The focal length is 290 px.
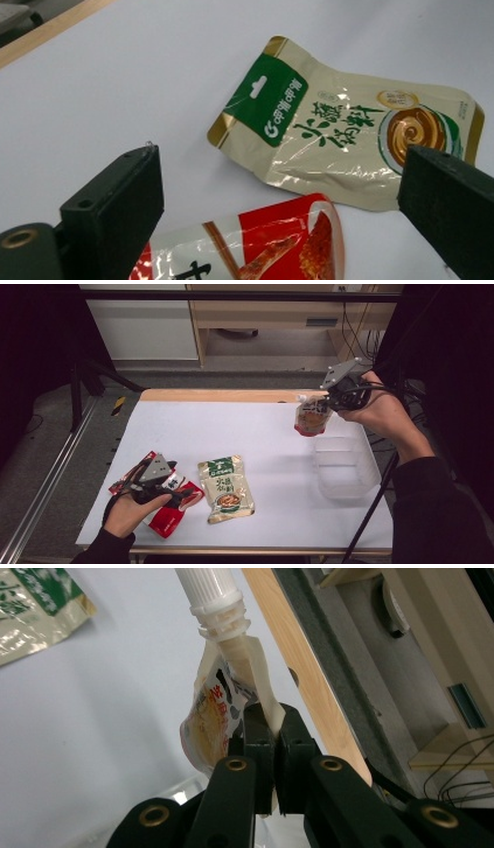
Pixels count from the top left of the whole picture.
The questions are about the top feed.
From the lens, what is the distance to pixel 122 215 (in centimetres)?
7.2

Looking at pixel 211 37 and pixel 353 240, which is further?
pixel 211 37

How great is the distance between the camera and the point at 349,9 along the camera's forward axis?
30.6 cm

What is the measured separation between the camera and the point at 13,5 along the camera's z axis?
1.50 m

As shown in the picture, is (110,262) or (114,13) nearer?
(110,262)

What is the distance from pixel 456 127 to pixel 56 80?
36.2 centimetres

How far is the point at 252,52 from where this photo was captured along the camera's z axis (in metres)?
0.29

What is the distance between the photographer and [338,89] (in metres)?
0.24

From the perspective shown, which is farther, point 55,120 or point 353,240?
point 55,120

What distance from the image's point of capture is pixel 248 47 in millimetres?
293

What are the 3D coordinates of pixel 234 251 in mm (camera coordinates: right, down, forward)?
(-7, 64, 166)

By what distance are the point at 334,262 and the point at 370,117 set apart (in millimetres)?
108

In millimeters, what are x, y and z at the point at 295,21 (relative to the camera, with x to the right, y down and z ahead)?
(52, -125, 306)

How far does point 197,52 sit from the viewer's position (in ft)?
0.98

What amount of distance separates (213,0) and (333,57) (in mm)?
173

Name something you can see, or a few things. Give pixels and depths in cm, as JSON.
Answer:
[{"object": "glossy red snack packet", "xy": [260, 259], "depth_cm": 15.8}, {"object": "beige-and-green soup packet", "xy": [347, 128], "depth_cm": 21.3}]

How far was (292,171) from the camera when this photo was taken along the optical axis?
0.20 meters

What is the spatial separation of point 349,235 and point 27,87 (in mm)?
339
